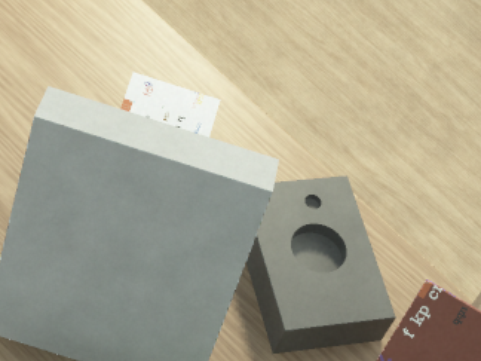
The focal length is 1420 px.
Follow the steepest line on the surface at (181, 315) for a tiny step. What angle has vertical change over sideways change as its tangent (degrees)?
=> 70 degrees
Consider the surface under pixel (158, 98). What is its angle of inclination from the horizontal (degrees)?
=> 0 degrees
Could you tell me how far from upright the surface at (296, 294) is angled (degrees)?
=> 90 degrees
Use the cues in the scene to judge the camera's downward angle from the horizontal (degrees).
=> 53 degrees
